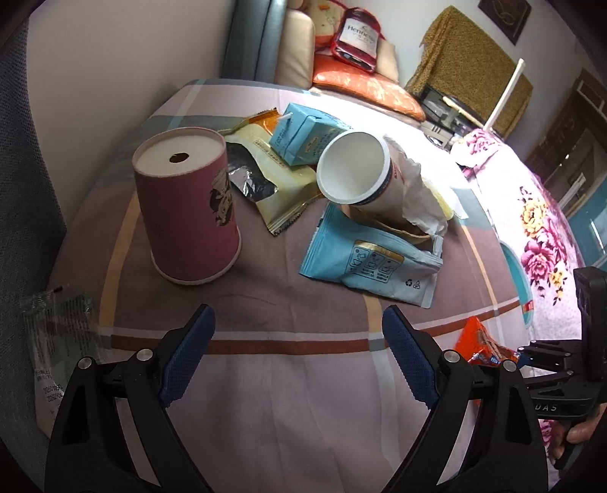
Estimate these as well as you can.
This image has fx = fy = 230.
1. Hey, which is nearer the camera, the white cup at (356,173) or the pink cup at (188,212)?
The pink cup
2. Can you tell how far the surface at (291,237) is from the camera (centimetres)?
20.0 centimetres
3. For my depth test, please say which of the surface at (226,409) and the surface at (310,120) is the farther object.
The surface at (310,120)
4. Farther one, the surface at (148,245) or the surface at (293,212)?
The surface at (293,212)
